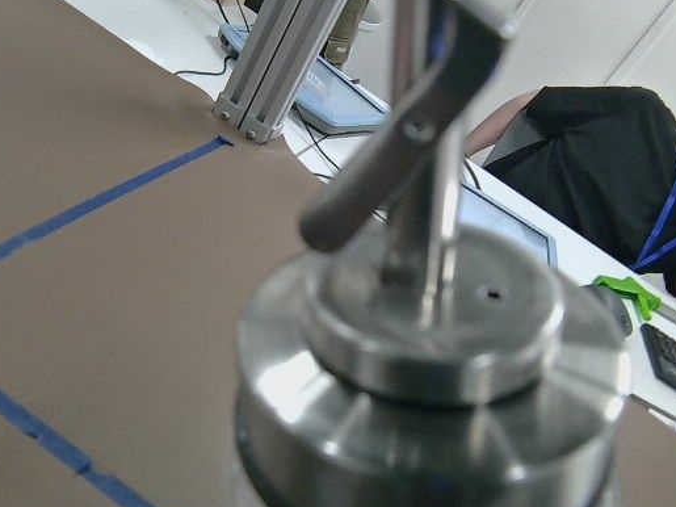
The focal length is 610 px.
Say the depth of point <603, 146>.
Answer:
Approx. 139.4 centimeters
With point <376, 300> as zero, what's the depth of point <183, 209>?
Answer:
Approx. 33.5 centimeters
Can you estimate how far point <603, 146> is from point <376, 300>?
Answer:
Approx. 140.9 centimeters
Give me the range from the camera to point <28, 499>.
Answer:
Approx. 26.9 centimeters
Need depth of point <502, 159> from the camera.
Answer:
Approx. 153.6 centimeters
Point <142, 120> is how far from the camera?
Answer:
Approx. 54.9 centimeters
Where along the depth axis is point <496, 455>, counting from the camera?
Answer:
Approx. 12.8 centimeters
